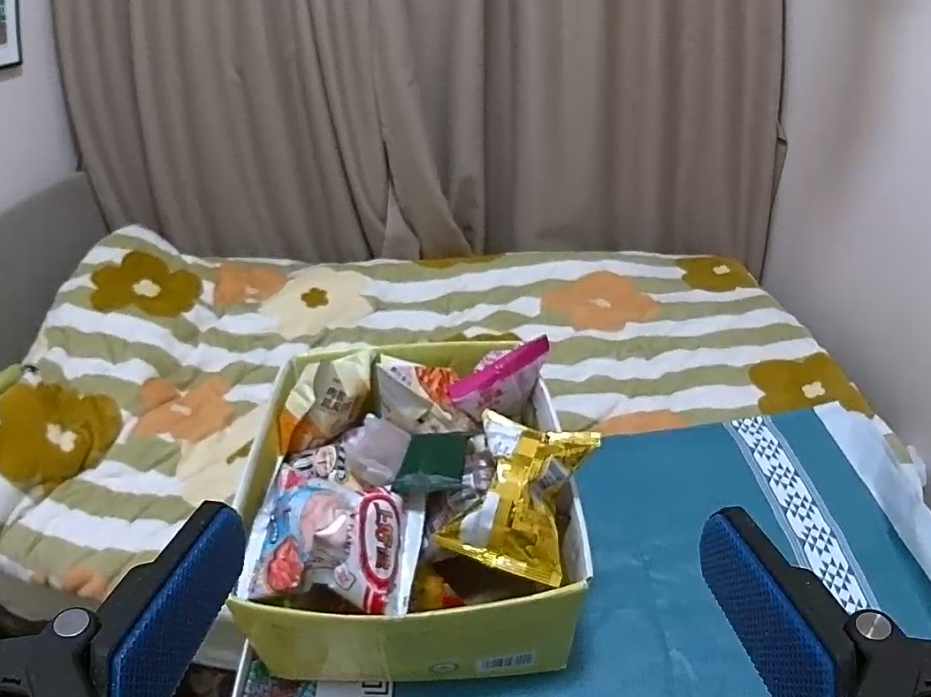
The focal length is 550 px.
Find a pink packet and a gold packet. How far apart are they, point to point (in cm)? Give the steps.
Pink packet: pixel (501, 382), depth ≈ 51.7 cm
Gold packet: pixel (511, 533), depth ≈ 35.2 cm
Offset in the image plane ≈ 9.5 cm
Depth offset = 51.7 - 35.2 = 16.5 cm
Total distance = √(offset in the image plane² + depth offset²) = √(9.5² + 16.5²) = 19.0 cm
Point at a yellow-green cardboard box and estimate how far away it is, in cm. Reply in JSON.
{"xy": [516, 637], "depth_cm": 35.3}
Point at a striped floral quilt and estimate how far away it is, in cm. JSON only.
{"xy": [69, 469], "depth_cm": 79.5}
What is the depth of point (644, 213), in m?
1.538
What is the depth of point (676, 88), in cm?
137.0
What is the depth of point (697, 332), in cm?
114.4
